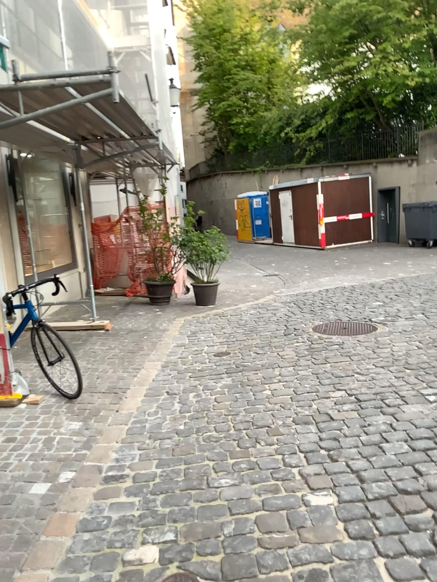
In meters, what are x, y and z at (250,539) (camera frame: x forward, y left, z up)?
(2.14, -0.14, -1.11)

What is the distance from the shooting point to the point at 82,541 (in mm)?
2207

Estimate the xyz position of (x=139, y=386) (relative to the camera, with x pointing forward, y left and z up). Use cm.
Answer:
(409, 68, -82)

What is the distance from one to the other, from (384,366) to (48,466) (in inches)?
110

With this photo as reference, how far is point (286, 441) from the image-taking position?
2986 millimetres

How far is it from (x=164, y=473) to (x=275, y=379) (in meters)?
1.56

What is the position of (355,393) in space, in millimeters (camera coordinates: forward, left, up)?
(3629, -1019, -782)

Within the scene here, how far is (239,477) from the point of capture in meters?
2.63

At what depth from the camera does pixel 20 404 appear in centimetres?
372

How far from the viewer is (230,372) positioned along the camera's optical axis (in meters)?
4.31

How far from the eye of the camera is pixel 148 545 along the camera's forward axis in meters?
2.15

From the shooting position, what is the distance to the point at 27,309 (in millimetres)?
3832

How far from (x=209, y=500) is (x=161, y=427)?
36.2 inches

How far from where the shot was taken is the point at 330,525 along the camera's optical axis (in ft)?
7.19

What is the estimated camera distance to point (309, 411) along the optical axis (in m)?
3.38

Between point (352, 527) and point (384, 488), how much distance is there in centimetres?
35
